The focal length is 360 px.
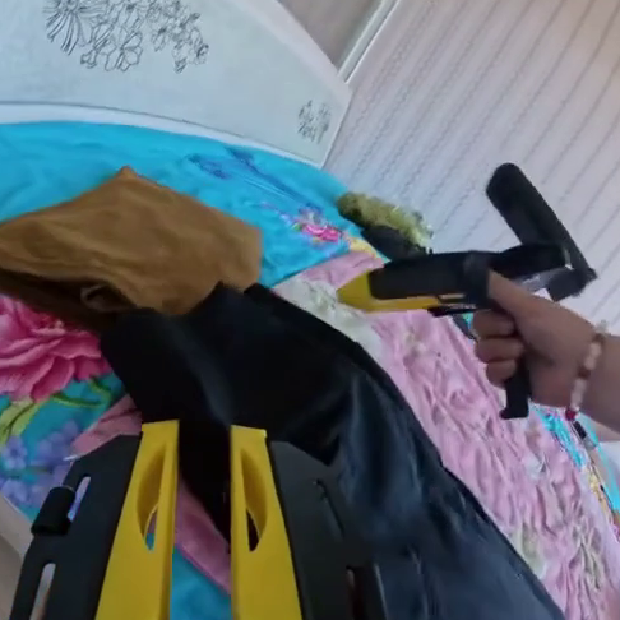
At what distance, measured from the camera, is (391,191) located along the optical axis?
7.077ft

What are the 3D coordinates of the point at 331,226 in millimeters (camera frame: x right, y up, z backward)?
(68, 248, -1098)

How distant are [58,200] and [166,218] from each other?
0.153 metres

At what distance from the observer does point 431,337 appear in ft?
2.488

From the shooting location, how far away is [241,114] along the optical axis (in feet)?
3.914

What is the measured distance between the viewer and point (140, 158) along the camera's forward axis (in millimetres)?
683

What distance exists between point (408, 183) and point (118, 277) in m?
2.116

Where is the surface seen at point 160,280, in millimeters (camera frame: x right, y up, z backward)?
(-135, 33, -317)

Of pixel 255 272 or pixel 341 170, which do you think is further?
pixel 341 170

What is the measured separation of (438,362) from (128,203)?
0.576m

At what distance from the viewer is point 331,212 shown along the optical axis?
1.323 m

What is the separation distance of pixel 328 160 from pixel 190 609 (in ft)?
7.586

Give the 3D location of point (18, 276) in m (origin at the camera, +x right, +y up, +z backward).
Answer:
(-0.251, 0.049, -0.256)

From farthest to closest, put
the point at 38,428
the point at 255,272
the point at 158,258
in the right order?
the point at 255,272, the point at 158,258, the point at 38,428

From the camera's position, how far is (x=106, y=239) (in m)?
0.331

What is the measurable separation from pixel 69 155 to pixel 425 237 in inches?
54.16

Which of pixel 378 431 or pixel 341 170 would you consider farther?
pixel 341 170

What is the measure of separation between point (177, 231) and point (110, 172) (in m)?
0.249

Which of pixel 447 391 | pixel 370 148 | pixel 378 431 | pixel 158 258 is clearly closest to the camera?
pixel 378 431

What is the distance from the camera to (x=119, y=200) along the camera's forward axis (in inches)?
16.60

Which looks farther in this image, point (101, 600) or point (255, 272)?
point (255, 272)

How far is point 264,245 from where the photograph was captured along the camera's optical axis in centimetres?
65.0

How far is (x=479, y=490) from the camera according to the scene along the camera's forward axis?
0.419 m
